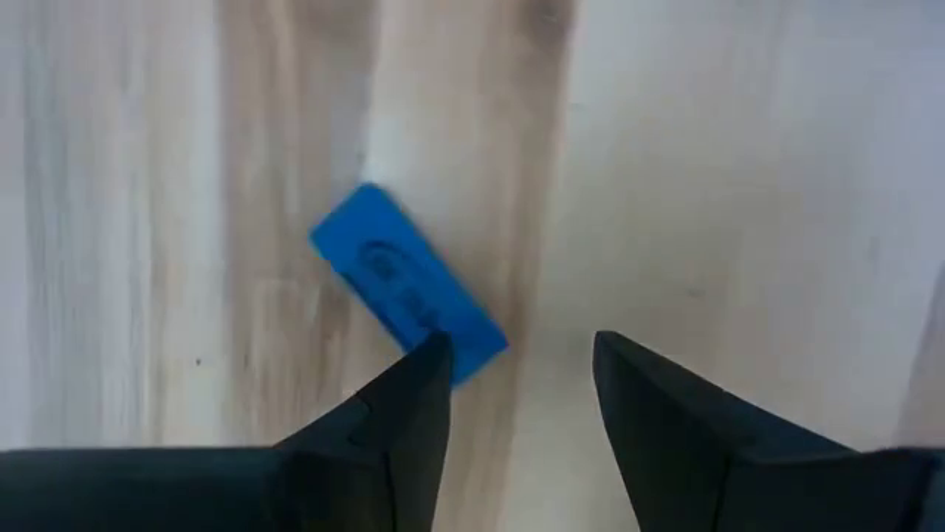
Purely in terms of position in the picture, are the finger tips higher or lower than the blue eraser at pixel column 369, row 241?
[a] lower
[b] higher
[a] lower
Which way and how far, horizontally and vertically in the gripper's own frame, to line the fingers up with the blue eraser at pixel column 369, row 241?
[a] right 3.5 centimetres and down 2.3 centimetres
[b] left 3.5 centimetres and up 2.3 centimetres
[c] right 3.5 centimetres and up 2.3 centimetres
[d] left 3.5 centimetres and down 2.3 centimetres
[b] left 3.5 centimetres and up 2.3 centimetres
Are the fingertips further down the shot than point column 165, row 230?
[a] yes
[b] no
[a] yes
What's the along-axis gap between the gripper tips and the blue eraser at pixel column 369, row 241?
1.2 centimetres
